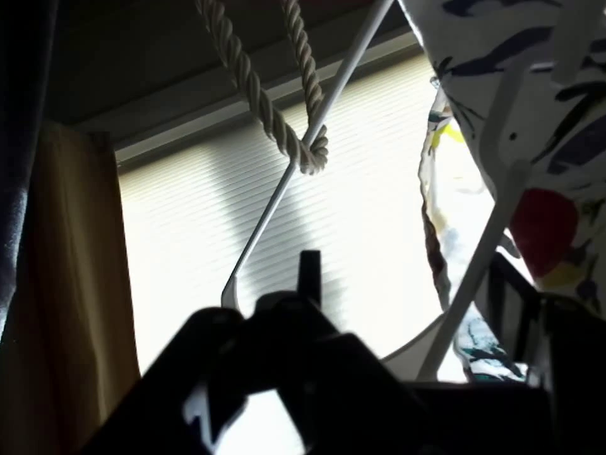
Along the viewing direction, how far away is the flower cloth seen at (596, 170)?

roughly 180 mm

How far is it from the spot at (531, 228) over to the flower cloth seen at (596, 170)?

roughly 33 mm

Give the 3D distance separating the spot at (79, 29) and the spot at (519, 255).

roughly 1550 mm

